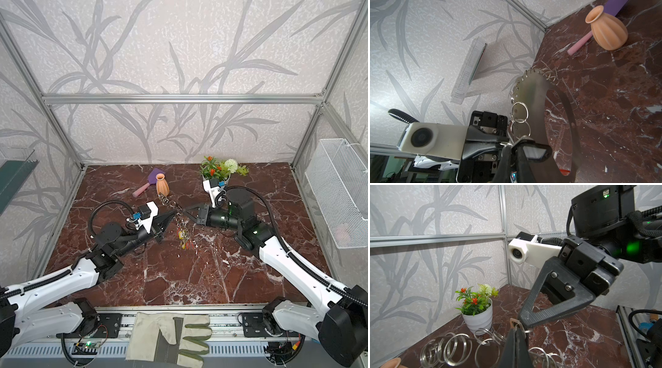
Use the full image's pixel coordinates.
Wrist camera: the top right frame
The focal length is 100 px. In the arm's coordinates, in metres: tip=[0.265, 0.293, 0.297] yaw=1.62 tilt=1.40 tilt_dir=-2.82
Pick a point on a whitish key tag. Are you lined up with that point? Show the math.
Whitish key tag: pixel (534, 152)
Going straight down, the gripper lands at: (633, 176)
Offset right in the picture ≈ 0.010 m (as if seen from straight overhead; perspective puts the point's pixel left of the landing spot)
Offset up in the picture ≈ 0.000 m
Picture right, in the arm's axes = (cos(yaw), sin(yaw)) = (cos(1.62), sin(1.62)) = (-0.049, 0.999)
Picture up, in the arm's axes = (-sin(yaw), cos(yaw)) = (-0.999, -0.049)
Move = offset right × picture right + offset up × picture up = 0.010 × (-0.049, 0.999) + 0.000 × (-0.999, -0.049) = (0.000, 0.010) m
Target = tip + move = (0.265, 0.293) + (0.000, 0.010) = (0.265, 0.303) m
Length of the move = √(0.000² + 0.010²) = 0.010 m
Lined up (within 0.02 m)? 0.010 < 0.02, so yes
